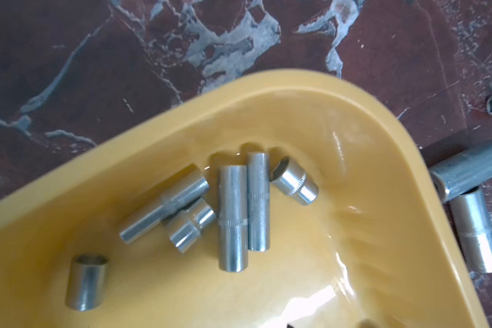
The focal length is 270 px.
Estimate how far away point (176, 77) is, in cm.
13.8
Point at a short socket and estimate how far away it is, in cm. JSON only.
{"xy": [289, 177], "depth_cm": 13.4}
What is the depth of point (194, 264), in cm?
14.1
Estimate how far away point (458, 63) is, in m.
0.167
